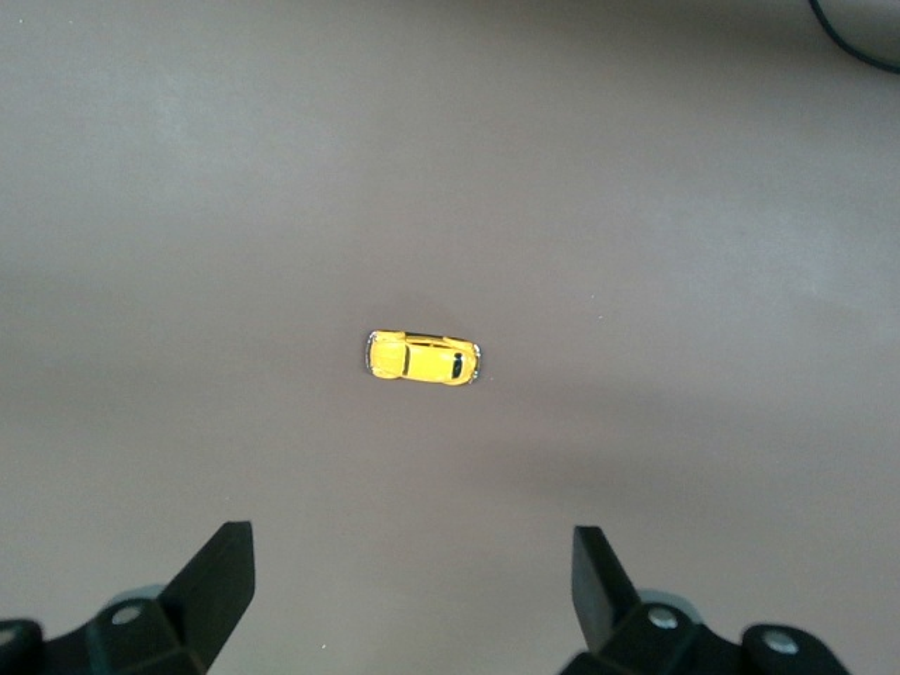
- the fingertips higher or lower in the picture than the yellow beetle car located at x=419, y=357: lower
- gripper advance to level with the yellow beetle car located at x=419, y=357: 37 cm
